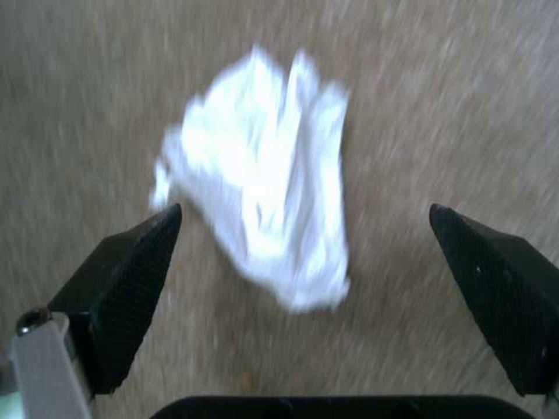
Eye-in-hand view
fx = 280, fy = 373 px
Between the point at (x=160, y=394) and the point at (x=430, y=54), which is nearer the lens? Reply in plain English.
It's the point at (x=160, y=394).
Guess how far the crumpled white tissue at (x=261, y=180) is from the lens. Reply in plain English.
The camera is 138 mm from the crumpled white tissue at (x=261, y=180).
The point at (x=285, y=222) is how far from the camera? Reply in plain English.
I'd estimate 133 mm.
The crumpled white tissue at (x=261, y=180) from the point at (x=83, y=141), distance? Reply in plain English.
100 mm
